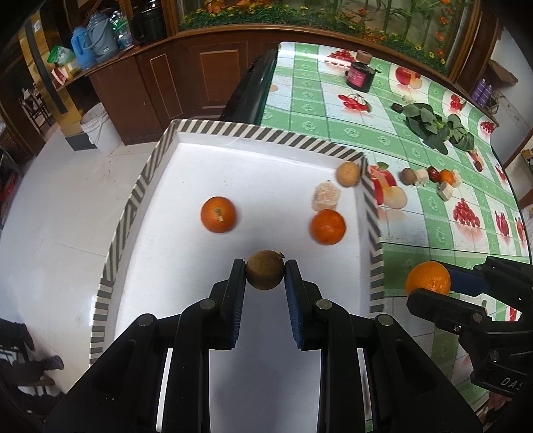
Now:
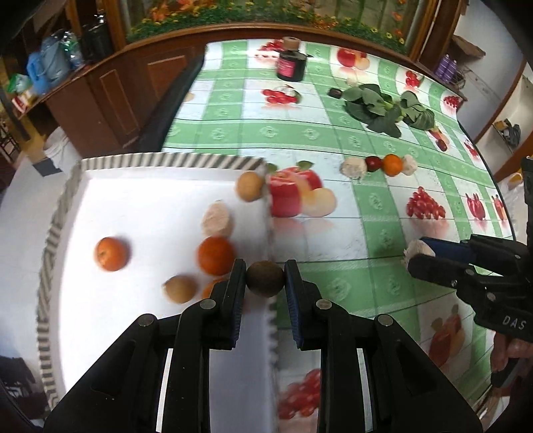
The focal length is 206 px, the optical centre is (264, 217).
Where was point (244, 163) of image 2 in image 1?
[347, 154]
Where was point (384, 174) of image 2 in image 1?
[437, 183]
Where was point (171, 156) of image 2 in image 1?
[285, 134]
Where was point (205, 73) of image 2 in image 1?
[281, 69]
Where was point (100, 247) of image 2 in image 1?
[211, 204]
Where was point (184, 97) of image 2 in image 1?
[269, 87]
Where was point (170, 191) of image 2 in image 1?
[275, 167]
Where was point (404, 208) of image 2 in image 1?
[452, 213]
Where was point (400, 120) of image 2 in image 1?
[447, 139]
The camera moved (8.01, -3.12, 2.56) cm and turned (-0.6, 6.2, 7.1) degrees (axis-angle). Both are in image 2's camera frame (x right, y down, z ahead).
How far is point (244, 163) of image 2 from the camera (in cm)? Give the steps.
Match in image 1: (347, 154)
Lens distortion: too large to triangulate
Estimated depth: about 19.4 cm
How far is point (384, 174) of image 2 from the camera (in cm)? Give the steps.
Match in image 1: (437, 183)
Lens distortion: too large to triangulate
Estimated depth: about 24.4 cm
